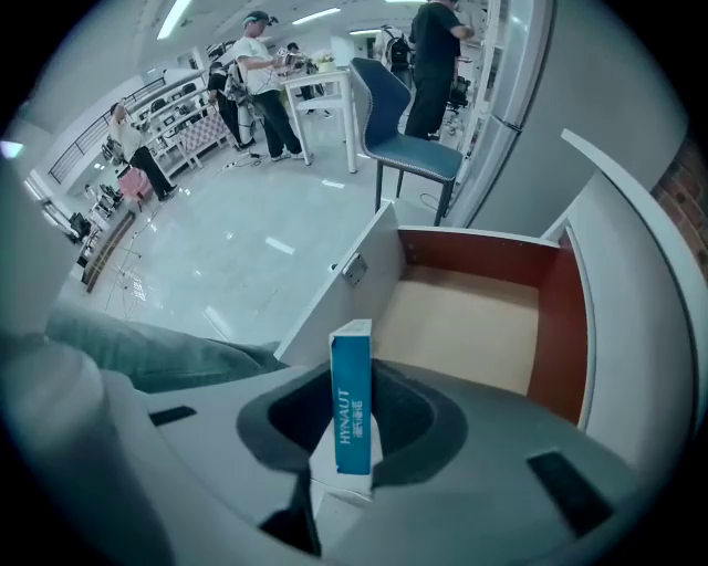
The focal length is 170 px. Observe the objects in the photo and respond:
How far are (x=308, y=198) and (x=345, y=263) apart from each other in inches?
43.55

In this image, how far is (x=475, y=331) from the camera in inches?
8.91

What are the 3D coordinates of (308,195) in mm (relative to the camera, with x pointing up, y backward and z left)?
(638, -1130, 335)

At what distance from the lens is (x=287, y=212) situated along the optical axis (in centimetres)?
105.7

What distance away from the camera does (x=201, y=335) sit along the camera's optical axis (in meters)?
0.70

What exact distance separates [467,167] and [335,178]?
3.091ft

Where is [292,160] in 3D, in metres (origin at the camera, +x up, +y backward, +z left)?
(1.242, -1.443, 0.626)

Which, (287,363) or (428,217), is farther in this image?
(428,217)

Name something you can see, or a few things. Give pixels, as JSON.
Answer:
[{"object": "blue chair", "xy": [385, 109]}]

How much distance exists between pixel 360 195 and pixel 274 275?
2.572ft

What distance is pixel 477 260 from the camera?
0.837ft

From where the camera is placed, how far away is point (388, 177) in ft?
3.90

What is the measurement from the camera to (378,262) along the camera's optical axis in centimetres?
28.0

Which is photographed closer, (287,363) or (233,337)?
(287,363)

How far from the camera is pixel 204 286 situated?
0.83 m

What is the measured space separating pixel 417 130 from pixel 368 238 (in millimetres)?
1569

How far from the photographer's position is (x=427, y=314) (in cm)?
28.1

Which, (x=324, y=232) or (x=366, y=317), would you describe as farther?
(x=324, y=232)
